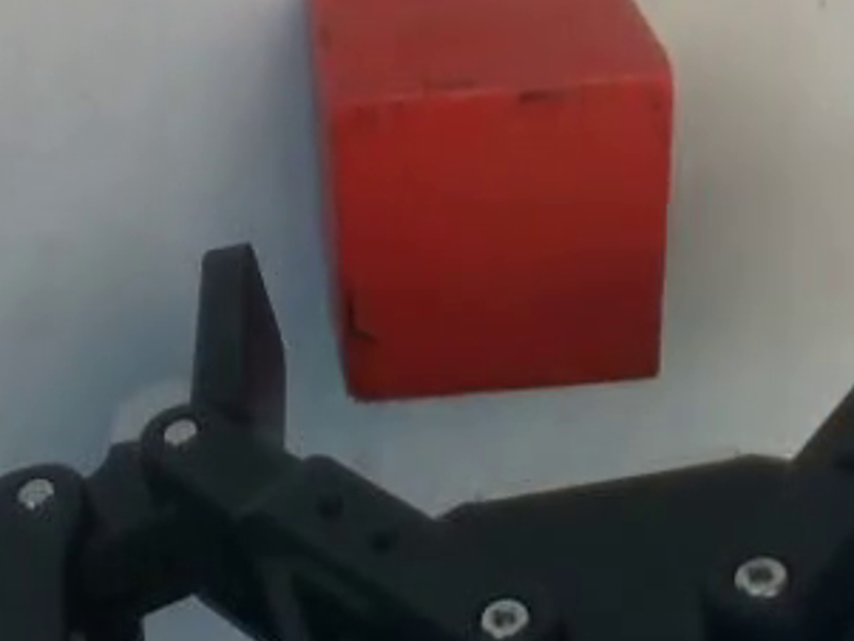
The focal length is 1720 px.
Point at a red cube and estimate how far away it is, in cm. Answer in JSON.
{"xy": [497, 97], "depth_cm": 23.1}
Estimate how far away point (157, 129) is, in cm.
28.4
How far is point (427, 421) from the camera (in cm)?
32.2
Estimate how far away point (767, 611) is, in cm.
13.4
